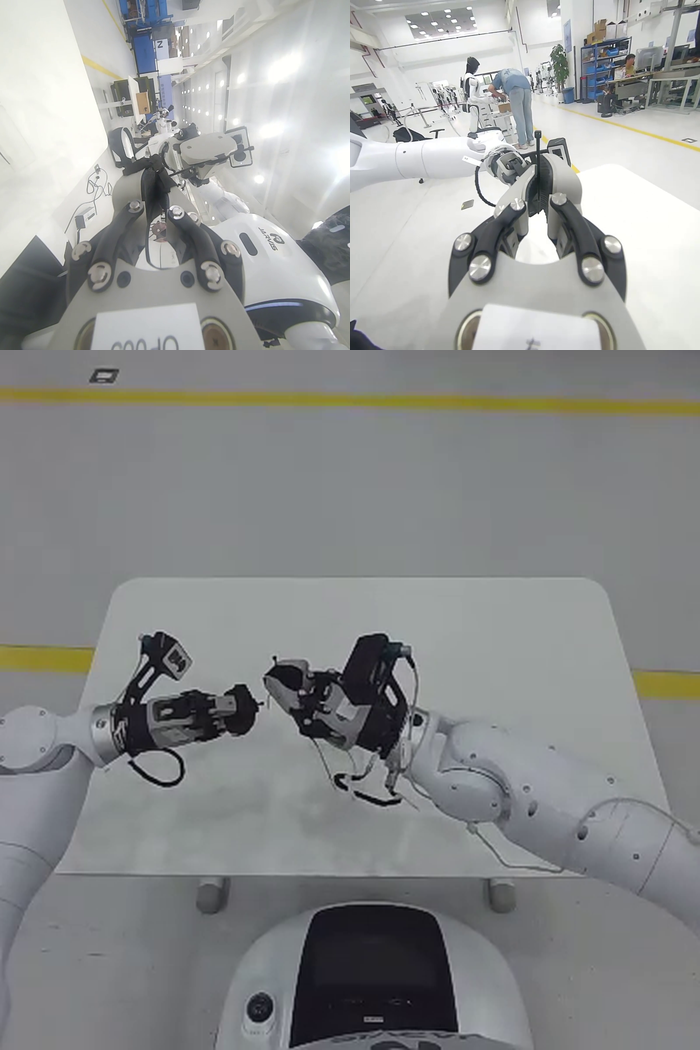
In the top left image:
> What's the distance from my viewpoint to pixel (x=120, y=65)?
It's 386.1 centimeters away.
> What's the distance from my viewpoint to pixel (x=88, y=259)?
It's 6.6 centimeters away.
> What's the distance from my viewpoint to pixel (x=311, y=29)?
It's 326.4 centimeters away.
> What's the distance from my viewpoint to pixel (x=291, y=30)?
It's 360.6 centimeters away.
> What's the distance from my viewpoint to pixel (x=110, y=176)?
It's 227.7 centimeters away.
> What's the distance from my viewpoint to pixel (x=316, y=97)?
It's 337.2 centimeters away.
